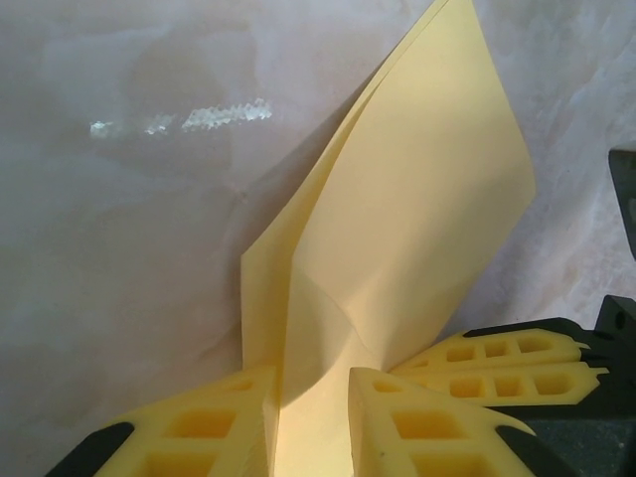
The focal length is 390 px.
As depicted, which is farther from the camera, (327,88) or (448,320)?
(448,320)

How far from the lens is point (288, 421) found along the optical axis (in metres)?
0.12

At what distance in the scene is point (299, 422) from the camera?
0.386 ft

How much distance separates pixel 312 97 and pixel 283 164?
0.02m

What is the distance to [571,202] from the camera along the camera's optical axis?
0.20 meters

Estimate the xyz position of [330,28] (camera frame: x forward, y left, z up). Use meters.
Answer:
(0.090, -0.004, 0.050)

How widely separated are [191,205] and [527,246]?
6.51 inches

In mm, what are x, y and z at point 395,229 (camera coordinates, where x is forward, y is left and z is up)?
(122, -26, 4)

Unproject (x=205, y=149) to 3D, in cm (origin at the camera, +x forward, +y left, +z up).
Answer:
(8.0, 2.2, 1.9)

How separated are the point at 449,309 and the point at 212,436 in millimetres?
113

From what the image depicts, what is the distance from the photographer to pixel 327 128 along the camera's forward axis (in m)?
0.10

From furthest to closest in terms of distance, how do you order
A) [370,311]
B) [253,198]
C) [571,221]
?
[571,221], [370,311], [253,198]

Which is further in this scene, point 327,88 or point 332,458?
point 332,458

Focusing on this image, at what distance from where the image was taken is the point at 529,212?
177 millimetres

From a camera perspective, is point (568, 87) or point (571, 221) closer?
point (568, 87)

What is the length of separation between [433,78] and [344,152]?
39 millimetres

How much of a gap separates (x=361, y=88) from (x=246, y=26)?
0.03 meters

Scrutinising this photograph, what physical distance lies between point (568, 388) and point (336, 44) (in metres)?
0.10

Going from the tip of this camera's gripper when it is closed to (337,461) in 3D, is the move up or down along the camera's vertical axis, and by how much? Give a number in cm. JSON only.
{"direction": "down", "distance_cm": 4.2}

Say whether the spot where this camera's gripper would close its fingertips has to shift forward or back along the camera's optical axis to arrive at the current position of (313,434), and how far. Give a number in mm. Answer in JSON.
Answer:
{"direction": "forward", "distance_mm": 29}

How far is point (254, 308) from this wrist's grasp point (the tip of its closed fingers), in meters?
0.02

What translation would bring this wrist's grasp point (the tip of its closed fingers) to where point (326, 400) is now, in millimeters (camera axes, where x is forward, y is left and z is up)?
(29, -4, -16)

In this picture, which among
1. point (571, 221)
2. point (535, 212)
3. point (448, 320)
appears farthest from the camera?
point (571, 221)

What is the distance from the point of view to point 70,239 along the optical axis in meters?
0.07

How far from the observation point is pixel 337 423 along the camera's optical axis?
5.10 inches

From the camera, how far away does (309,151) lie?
0.10 metres

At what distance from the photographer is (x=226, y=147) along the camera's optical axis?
8.2cm
